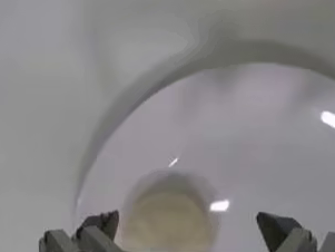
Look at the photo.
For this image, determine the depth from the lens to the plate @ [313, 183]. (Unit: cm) It's about 33.1 cm away.
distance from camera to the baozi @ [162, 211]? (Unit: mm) Approximately 325 mm.
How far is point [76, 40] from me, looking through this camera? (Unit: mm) 330 mm.
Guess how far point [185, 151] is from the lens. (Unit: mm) It's roughly 327 mm from the lens.
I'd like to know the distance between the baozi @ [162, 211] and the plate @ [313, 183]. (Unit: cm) Looks like 13.8 cm.
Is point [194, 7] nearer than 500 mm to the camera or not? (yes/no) yes
